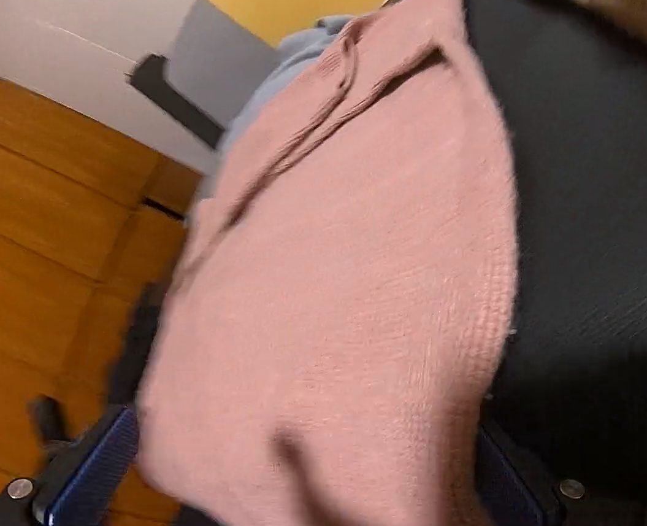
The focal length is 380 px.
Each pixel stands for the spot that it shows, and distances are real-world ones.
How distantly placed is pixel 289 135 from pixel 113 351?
3.729ft

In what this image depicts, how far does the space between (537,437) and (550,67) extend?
0.599 ft

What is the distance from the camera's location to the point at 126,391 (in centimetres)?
58.6

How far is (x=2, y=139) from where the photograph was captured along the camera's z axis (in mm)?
1129

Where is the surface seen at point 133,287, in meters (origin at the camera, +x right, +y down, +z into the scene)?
(-0.707, 0.083, 1.276)

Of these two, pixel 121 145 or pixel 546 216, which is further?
pixel 121 145

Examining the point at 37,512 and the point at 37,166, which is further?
the point at 37,166

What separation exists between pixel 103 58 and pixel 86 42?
114 millimetres

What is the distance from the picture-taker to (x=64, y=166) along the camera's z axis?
1284mm

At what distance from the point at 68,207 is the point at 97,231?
16.6 cm

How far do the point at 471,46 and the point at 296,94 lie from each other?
0.208 m

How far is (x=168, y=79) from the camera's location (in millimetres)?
1153

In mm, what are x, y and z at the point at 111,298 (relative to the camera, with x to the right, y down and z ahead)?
(-767, 119, 1210)

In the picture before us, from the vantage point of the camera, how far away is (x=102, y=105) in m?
1.411

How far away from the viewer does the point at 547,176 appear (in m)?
0.142

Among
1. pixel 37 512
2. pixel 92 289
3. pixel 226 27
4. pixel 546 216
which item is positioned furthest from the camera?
pixel 92 289

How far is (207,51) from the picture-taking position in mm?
1029

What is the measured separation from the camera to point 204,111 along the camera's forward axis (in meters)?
1.211

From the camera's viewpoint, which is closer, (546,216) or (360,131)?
(546,216)

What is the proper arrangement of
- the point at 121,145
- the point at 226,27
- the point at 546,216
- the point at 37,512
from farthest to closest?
the point at 121,145
the point at 226,27
the point at 546,216
the point at 37,512

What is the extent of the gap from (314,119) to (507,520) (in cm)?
31.6

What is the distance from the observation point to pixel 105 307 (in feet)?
3.883

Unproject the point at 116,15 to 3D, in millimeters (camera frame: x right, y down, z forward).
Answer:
(-770, -997, 1068)
